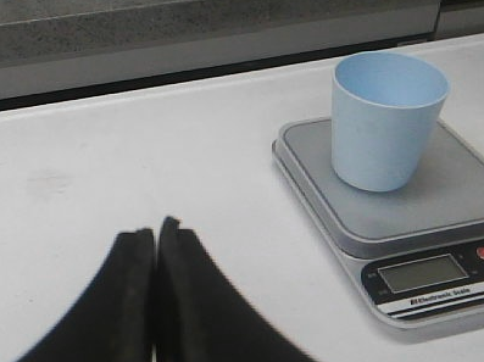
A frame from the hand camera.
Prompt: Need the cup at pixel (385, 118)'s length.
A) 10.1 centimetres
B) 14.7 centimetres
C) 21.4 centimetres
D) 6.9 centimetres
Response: A

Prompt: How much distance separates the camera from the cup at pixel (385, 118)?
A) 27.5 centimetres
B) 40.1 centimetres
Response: B

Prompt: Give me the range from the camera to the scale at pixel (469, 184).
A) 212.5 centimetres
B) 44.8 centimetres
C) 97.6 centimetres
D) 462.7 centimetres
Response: B

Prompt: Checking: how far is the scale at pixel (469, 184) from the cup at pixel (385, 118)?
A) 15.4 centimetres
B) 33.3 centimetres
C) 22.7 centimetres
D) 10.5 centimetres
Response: D

